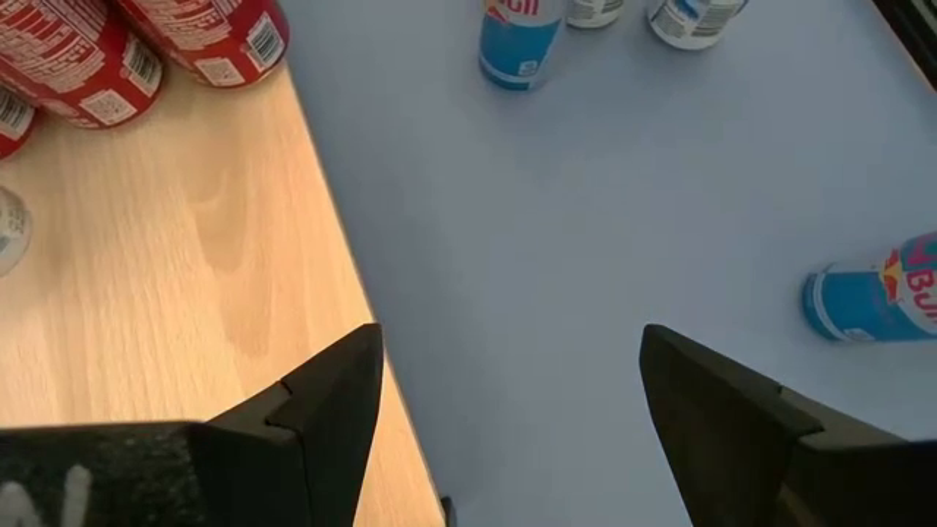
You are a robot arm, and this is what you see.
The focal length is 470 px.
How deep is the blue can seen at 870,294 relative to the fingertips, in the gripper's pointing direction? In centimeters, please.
13.0
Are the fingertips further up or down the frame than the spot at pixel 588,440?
up
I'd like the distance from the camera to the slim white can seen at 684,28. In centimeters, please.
31.4
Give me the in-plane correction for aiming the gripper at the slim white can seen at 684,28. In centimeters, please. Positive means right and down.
[12.9, -9.3]
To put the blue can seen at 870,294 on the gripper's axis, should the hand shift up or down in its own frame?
down
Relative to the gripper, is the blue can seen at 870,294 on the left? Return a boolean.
false
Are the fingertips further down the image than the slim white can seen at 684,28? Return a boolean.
true
